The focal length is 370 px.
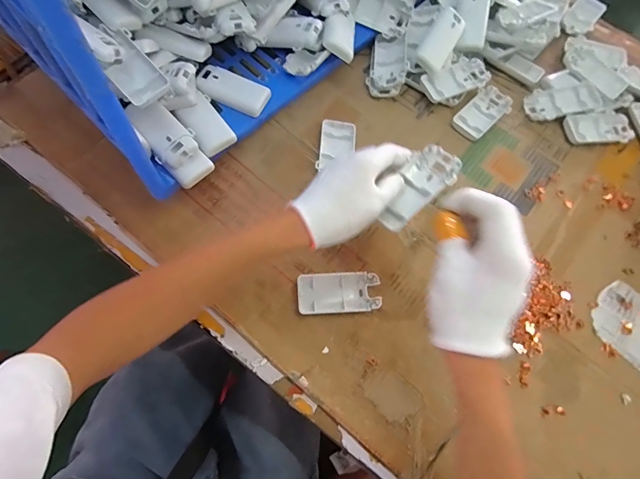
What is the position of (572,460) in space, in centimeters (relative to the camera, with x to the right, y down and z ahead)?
(26.5, 23.4, 39.5)

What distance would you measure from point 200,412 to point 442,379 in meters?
0.33

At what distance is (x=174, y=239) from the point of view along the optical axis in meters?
0.43

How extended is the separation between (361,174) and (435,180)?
8.4 cm

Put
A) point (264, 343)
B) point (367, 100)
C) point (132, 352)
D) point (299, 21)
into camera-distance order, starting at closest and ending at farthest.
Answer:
point (132, 352), point (264, 343), point (299, 21), point (367, 100)

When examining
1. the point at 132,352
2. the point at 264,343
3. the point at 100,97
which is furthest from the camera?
the point at 264,343

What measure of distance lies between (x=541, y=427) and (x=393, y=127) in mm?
403

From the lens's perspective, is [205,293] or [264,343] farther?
[264,343]

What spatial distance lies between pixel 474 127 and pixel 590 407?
363 mm

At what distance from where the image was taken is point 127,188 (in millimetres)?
449

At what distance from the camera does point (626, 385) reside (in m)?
0.42

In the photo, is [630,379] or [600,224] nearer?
[630,379]

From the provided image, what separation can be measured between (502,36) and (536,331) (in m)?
0.42

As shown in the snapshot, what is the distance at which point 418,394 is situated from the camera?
15.96 inches

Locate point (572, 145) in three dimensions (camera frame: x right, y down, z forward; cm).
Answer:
(35.0, -13.1, 52.9)

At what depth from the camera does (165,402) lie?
46.5cm

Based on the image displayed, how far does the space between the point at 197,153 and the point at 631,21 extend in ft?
7.27

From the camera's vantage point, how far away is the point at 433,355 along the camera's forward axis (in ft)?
1.37

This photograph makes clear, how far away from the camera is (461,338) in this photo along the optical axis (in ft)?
0.93

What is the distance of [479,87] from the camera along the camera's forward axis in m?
0.52

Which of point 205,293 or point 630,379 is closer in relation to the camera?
point 205,293

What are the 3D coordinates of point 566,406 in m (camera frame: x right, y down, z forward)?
(0.267, 0.182, 0.409)

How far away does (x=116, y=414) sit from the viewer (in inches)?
17.83
